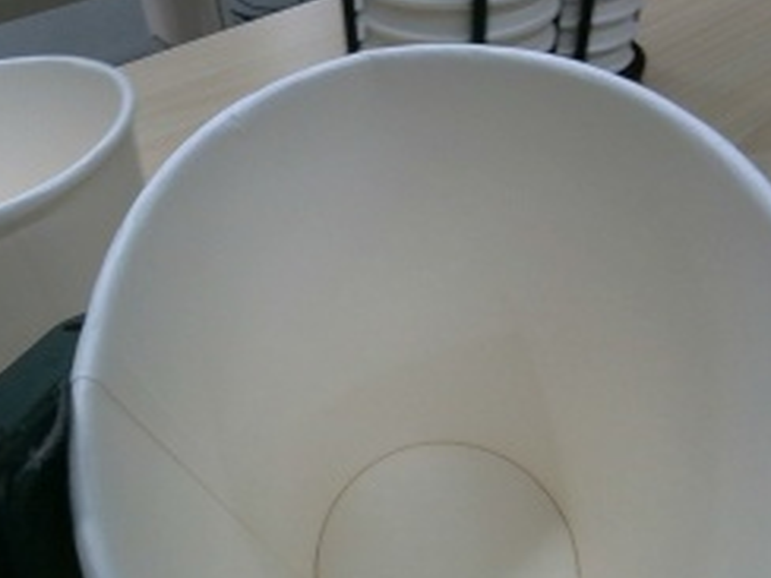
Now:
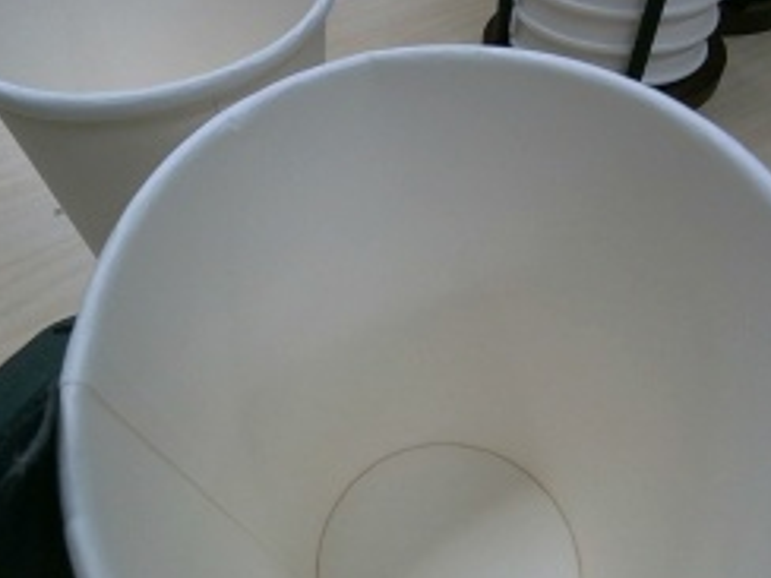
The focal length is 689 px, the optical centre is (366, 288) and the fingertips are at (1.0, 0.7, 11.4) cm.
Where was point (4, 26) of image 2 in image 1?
out of view
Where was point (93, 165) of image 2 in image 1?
out of view
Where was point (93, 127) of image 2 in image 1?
out of view
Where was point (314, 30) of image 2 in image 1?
[123, 136]
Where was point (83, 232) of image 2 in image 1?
out of view
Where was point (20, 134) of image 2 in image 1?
out of view
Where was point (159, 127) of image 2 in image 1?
out of view
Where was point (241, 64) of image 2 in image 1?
[64, 176]
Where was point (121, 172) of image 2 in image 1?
out of view
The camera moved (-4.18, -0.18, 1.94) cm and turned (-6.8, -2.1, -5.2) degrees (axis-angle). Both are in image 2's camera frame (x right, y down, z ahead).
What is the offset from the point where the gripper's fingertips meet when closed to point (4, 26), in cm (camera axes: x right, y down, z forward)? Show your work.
In image 1: out of view, so can't triangulate
Depth by eye ~ 16.3 cm
Right of the camera ~ -8.7 cm
Down from the camera ~ -6.3 cm
Offset = (right, down, depth) - fingertips = (-8.7, -6.3, 16.3) - (1.0, 0.7, 11.4) = (-9.7, -7.0, 4.9) cm
Between the fingers? no
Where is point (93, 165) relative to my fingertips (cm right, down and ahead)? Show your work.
In image 1: out of view, so can't triangulate
Depth by eye ~ 14.1 cm
Right of the camera = (x - centre x) * depth / focal length = (93 - 366) * 14.1 / 689 = -5.6 cm
Down from the camera = (y - centre y) * depth / focal length = (165 - 288) * 14.1 / 689 = -2.5 cm
Offset = (right, down, depth) - fingertips = (-5.6, -2.5, 14.1) - (1.0, 0.7, 11.4) = (-6.6, -3.2, 2.7) cm
Between the fingers? no
